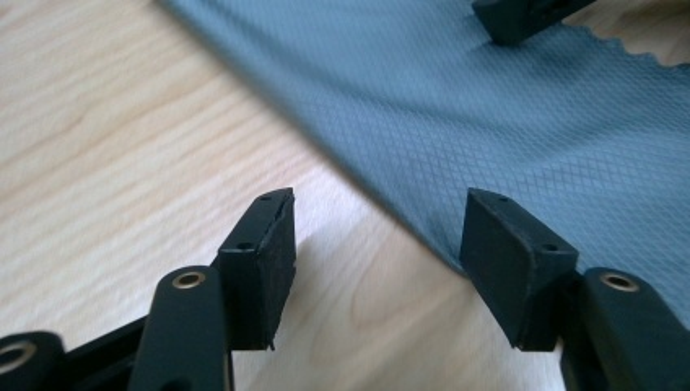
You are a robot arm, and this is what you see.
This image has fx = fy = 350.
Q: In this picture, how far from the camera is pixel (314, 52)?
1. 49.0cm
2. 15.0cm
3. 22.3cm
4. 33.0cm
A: 2
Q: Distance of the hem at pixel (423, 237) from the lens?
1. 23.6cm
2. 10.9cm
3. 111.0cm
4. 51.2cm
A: 2
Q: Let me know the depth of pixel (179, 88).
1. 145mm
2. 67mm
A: 1
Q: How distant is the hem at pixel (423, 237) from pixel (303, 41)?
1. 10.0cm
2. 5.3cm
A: 1
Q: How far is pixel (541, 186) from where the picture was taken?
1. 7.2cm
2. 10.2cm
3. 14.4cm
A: 2
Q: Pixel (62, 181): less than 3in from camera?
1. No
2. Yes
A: 1
